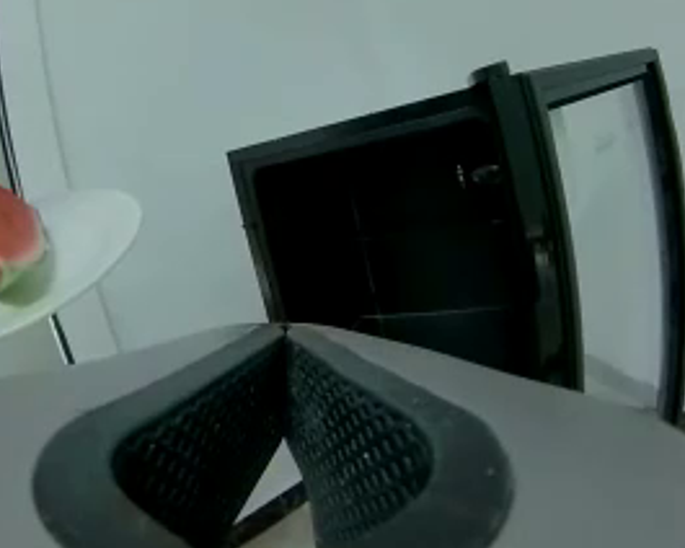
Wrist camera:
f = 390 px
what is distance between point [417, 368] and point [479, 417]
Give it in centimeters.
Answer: about 2.0 centimeters
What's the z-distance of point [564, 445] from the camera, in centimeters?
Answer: about 7.1 centimeters
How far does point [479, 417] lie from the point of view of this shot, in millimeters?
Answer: about 80 millimeters
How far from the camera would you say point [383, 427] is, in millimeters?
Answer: about 84 millimeters
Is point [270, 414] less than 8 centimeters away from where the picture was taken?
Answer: no
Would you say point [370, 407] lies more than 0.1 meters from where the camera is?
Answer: no
